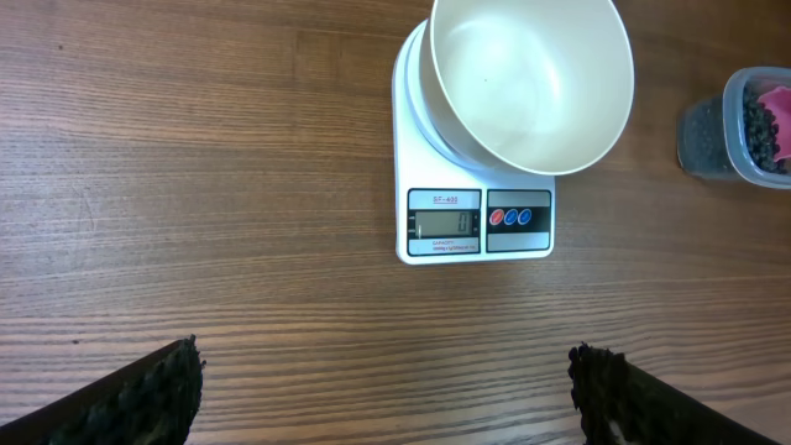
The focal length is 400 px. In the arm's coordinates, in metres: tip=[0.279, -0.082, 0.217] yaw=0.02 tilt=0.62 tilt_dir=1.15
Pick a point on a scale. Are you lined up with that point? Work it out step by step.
Scale: at (473, 209)
Going straight down, the gripper lands at: (307, 293)
Offset right in the picture ~ 0.134 m
Offset up in the picture ~ 0.070 m
Picture right, in the arm's axes = (cos(yaw), sin(yaw)) = (cos(0.02), sin(0.02)) = (1.000, 0.020)
Picture up, in the arm's axes = (-sin(yaw), cos(yaw)) = (-0.020, 1.000)
Move = offset right * picture right + offset up * picture up = 0.134 * (1.000, 0.020) + 0.070 * (-0.020, 1.000) = (0.133, 0.073) m
New position = tip + move = (0.279, -0.082) + (0.133, 0.073) = (0.412, -0.009) m
Length of the move = sqrt(0.133**2 + 0.073**2) = 0.152 m
Lined up (within 0.02 m)? 0.152 >= 0.02, so no
